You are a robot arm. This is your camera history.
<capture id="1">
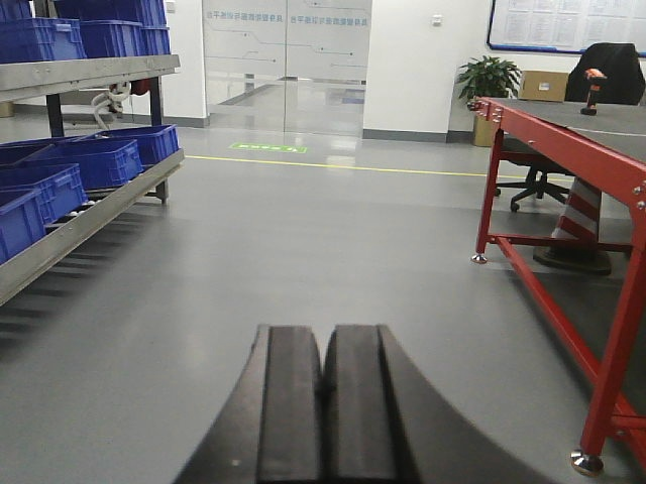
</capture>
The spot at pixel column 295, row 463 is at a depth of 0.08 meters.
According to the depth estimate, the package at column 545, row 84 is 2.78 meters from the camera.
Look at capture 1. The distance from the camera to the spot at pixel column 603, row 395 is 1.16 meters.
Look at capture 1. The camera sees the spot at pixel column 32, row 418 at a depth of 1.25 meters.
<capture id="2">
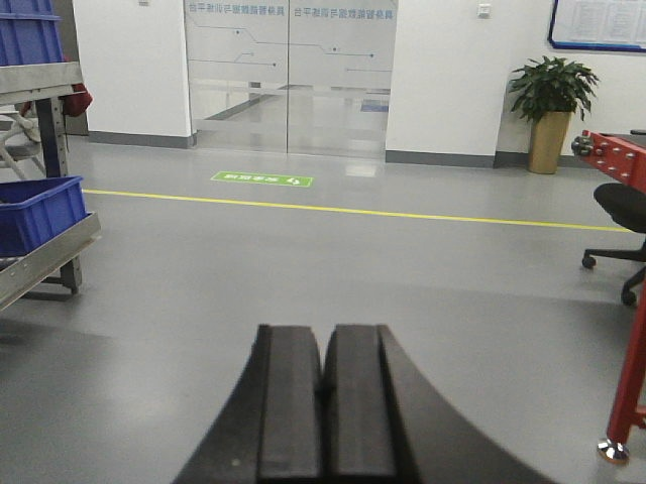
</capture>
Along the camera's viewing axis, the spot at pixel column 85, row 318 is 1.90 meters out.
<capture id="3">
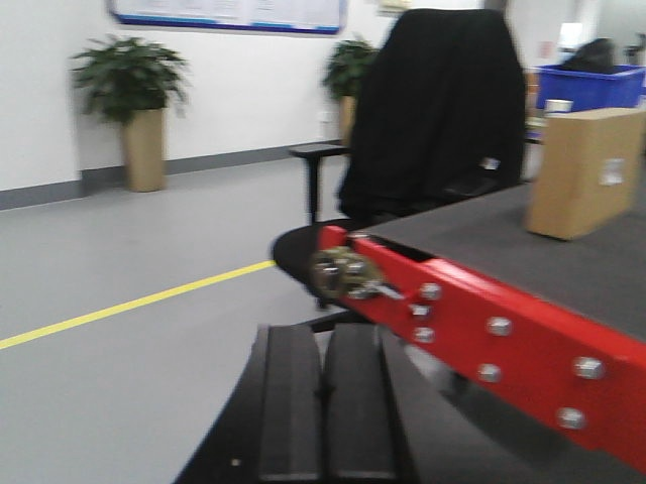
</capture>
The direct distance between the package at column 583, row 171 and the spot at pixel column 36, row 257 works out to 2.48 meters.
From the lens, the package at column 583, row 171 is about 0.70 meters away.
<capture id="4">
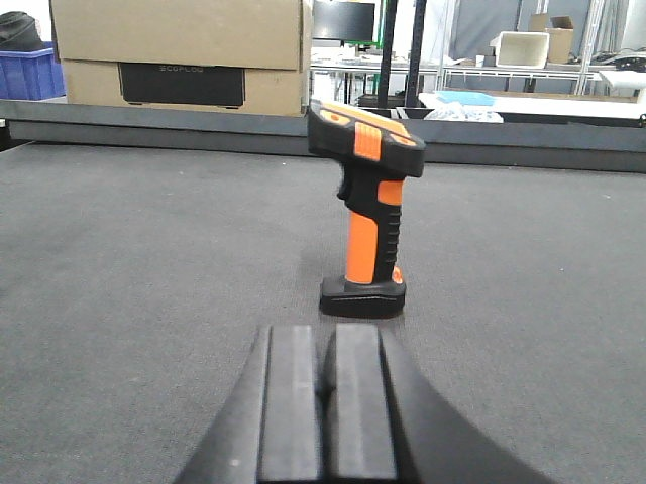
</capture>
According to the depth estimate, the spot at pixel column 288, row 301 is 0.47 meters from the camera.
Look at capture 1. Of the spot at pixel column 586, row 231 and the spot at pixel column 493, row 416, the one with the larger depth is the spot at pixel column 586, row 231.
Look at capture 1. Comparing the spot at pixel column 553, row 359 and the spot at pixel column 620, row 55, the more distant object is the spot at pixel column 620, row 55.
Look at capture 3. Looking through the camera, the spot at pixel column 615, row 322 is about 0.48 meters away.
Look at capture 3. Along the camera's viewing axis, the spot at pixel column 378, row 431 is 0.08 meters out.
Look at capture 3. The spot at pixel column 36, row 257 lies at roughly 2.44 meters from the camera.
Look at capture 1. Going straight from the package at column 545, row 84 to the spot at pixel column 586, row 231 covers 0.85 meters.
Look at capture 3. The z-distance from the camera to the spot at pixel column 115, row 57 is 3.17 meters.
